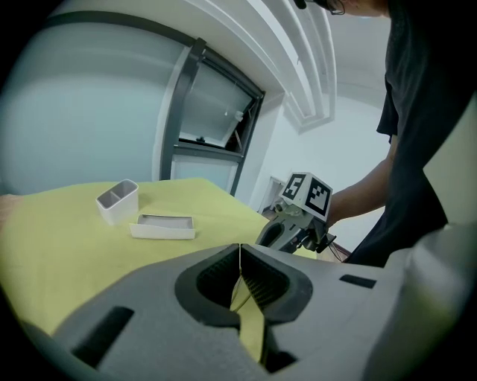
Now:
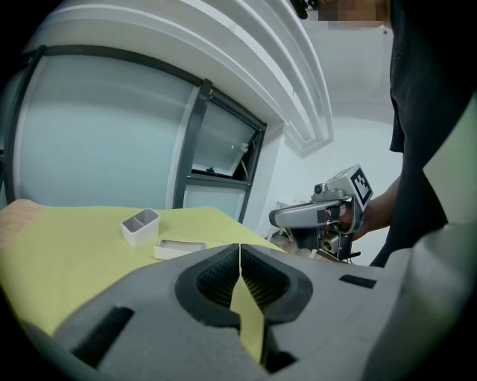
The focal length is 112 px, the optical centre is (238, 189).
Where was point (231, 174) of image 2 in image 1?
[223, 145]
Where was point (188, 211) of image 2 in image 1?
[174, 183]
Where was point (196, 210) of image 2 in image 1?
[183, 182]
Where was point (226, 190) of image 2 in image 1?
[218, 161]
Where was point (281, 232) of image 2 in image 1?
[272, 207]
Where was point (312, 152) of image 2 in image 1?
[311, 128]
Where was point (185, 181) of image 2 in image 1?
[172, 150]
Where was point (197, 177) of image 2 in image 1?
[186, 146]
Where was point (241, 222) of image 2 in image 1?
[232, 194]
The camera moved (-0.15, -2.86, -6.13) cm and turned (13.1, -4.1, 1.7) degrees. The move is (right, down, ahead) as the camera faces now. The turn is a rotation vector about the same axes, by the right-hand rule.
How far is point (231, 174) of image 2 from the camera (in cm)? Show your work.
Same point in image 1: (223, 145)
Lens distortion: small
With the camera's turn undone = (223, 145) rotated by (-13.1, 4.1, -1.7) degrees = (231, 173)
Shift in y = 173 − 174 = -1 px, too small to triangulate
Depth ≈ 165.6 cm
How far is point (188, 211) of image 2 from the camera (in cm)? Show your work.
Same point in image 1: (174, 183)
Lens distortion: too large to triangulate
Depth ≈ 65.0 cm
